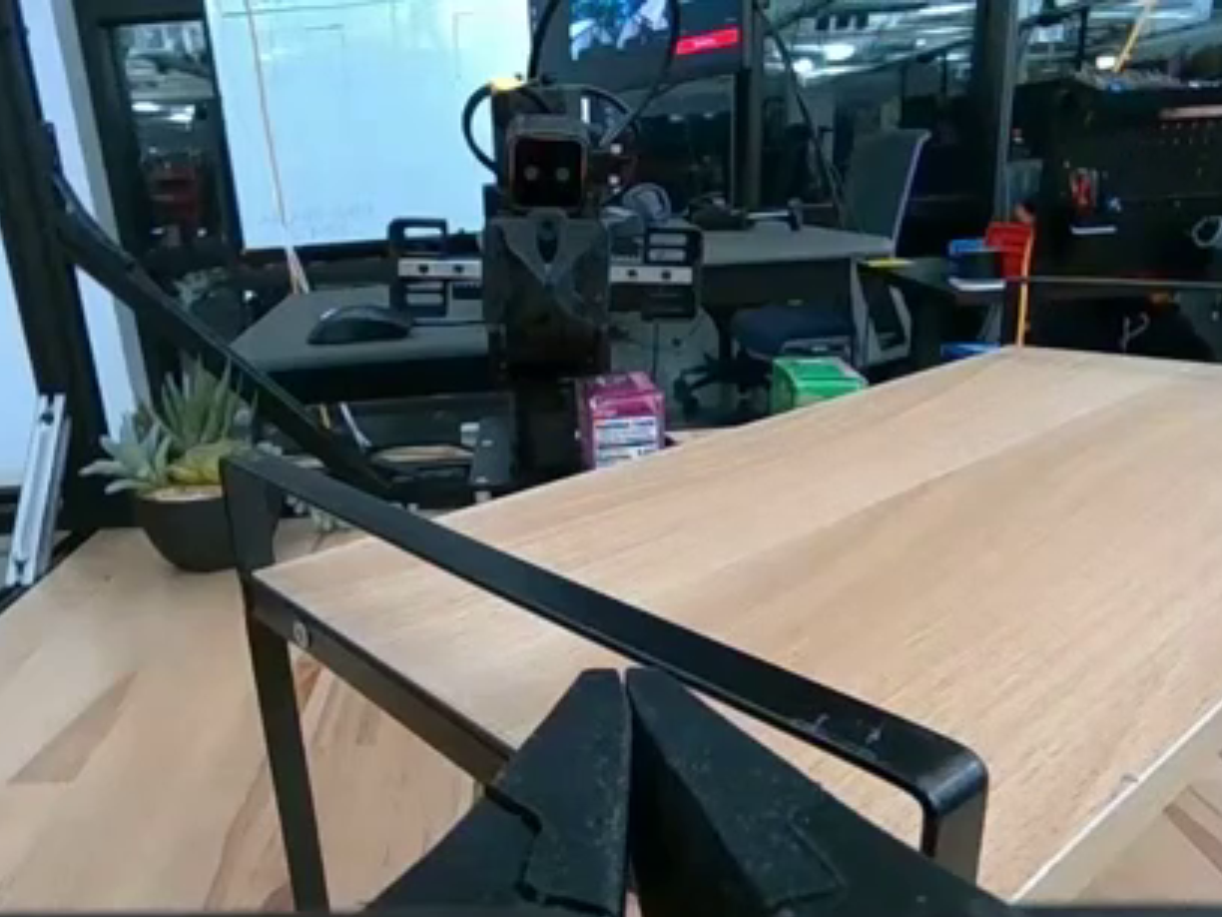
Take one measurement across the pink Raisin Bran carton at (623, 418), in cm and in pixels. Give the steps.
True size ≈ 4.6 cm
Edges: (582, 423), (663, 415)
Size in pixels = √((663 - 582)² + (423 - 415)²) = 81 px
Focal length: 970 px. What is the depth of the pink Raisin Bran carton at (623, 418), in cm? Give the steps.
Depth = focal length · true size / size in pixels = 970 · 4.6 / 81 = 55.1 cm
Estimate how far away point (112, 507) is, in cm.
75.5
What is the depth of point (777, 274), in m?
1.115
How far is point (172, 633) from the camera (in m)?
0.574
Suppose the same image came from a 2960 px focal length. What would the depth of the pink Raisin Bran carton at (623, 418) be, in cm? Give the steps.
Depth = focal length · true size / size in pixels = 2960 · 4.6 / 81 = 168.1 cm
